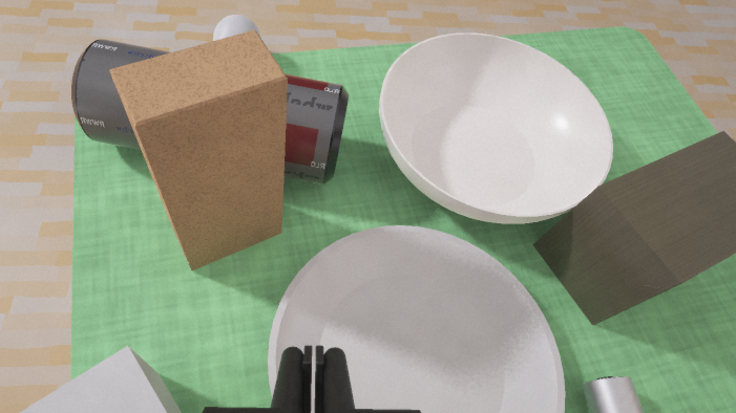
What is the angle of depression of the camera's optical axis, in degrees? 57
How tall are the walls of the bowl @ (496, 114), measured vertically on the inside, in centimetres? 3.3
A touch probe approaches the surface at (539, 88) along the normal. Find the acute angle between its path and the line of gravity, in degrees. 55
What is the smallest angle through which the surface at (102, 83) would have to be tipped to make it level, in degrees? 31
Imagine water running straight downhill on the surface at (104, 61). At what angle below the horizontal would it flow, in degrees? 7
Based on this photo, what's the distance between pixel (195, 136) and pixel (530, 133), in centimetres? 22.0
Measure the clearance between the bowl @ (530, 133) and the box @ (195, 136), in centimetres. 6.3
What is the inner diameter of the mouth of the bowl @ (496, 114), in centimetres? 12.5
